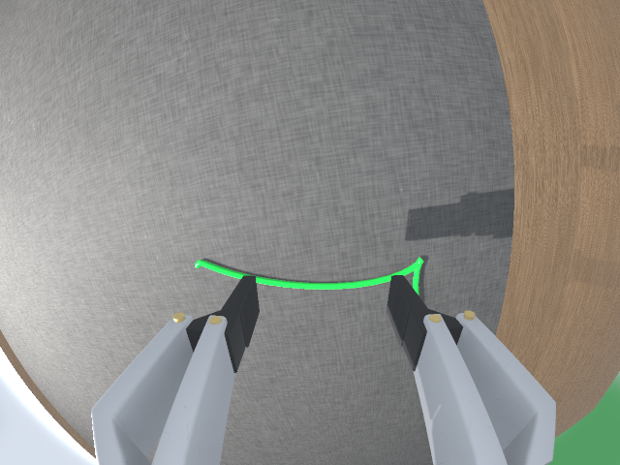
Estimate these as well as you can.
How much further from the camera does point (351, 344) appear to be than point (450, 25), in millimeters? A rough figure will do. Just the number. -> 85
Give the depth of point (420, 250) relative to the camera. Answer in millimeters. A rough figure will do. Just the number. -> 200
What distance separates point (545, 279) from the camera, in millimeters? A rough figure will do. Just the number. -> 1096
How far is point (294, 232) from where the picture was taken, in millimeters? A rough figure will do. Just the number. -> 196
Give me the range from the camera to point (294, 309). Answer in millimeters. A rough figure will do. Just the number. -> 217
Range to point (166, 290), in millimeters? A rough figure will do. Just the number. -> 214
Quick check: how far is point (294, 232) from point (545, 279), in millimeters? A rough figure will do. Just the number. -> 1662
